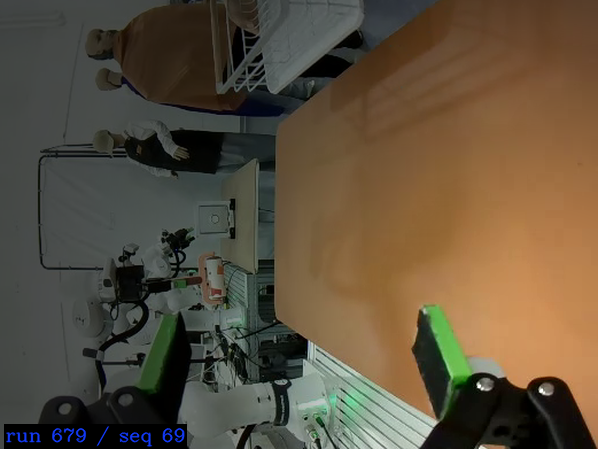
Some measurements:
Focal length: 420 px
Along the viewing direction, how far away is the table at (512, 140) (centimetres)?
41.4 cm.
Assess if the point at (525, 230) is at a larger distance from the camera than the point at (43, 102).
Nope.
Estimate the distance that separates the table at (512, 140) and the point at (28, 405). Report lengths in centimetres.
376.5 cm.
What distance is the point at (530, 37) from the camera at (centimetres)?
37.5 cm.
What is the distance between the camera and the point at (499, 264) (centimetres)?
43.5 cm.
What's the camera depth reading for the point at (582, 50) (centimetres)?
31.3 cm.
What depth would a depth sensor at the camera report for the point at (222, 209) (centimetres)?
258.5 cm.
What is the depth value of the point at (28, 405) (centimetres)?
272.2 cm.
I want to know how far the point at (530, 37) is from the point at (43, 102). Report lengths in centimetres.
349.8 cm.
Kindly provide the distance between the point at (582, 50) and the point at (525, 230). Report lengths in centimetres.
20.0 cm.
